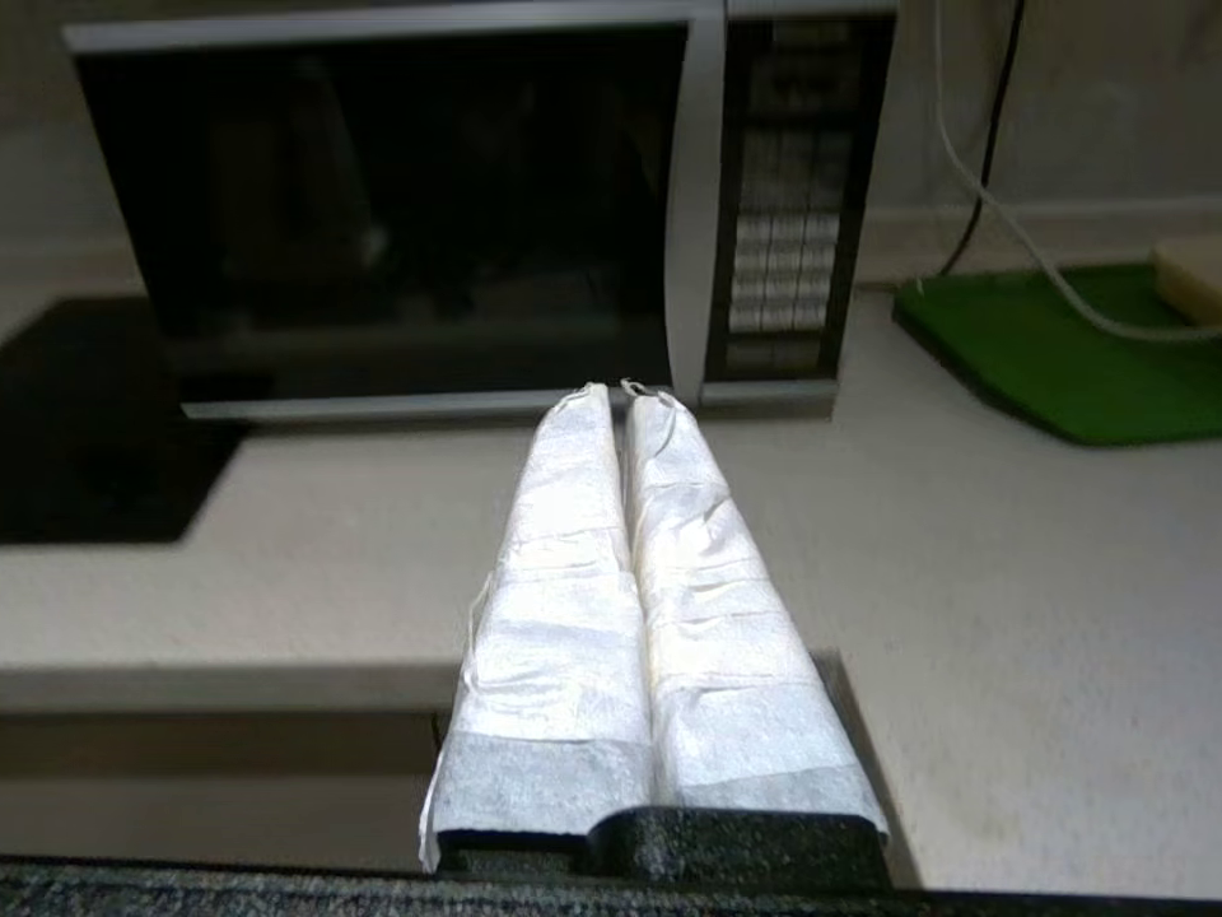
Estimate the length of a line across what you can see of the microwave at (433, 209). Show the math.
Actual span ≈ 47.4 cm
Edges: (121, 213), (863, 204)
Apparent span = √((863 − 121)² + (213 − 204)²) = 742 px
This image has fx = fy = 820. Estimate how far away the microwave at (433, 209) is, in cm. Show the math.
Distance from the camera = focal length × actual span ÷ apparent span = 820 × 47.4 ÷ 742 = 52.4 cm
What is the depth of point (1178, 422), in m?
0.576
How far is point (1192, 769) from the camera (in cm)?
36.8
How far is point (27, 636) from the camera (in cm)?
46.7
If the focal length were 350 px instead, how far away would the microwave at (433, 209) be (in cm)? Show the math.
Distance from the camera = focal length × actual span ÷ apparent span = 350 × 47.4 ÷ 742 = 22.4 cm
